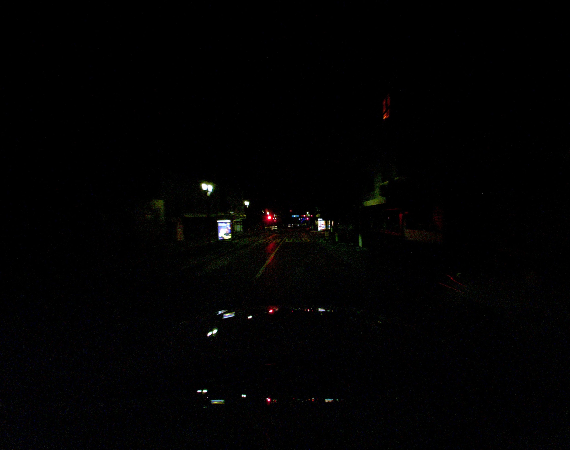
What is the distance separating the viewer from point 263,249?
14081 millimetres

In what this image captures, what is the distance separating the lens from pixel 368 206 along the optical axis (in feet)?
63.3

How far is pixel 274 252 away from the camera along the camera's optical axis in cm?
1196

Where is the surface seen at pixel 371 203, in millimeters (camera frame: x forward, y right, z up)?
(18087, 7014, 1724)

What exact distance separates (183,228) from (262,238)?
31.7 feet

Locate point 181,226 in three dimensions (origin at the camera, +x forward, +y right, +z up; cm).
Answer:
(2514, -1266, -35)

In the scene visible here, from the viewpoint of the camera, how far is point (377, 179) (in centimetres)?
1961

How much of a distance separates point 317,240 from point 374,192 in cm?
758

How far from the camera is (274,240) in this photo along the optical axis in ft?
70.8

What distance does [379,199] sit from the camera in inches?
647

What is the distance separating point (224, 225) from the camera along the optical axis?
802 inches

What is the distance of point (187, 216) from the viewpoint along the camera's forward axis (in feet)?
84.1

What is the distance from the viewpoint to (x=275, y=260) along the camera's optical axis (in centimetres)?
940

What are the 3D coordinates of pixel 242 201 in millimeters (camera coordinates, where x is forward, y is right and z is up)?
(51996, -11483, 5385)
